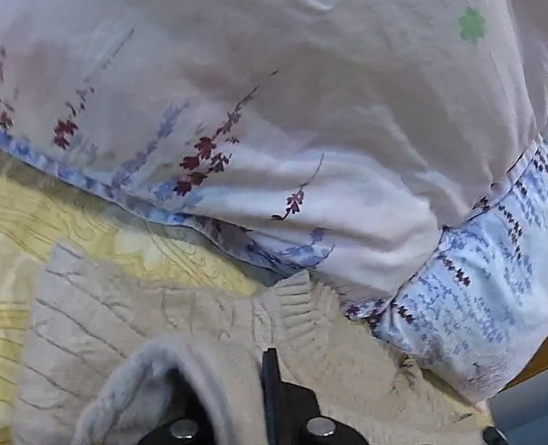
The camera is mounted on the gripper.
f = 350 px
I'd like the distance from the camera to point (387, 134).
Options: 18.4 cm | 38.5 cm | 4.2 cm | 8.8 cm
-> 18.4 cm
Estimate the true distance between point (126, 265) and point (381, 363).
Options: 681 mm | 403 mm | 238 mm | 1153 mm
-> 238 mm
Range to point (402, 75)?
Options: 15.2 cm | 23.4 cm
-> 15.2 cm
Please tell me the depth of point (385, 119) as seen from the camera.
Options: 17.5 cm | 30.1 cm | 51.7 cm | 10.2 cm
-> 17.5 cm
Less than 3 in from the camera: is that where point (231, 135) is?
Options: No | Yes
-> No
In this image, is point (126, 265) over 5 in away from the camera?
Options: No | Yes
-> Yes
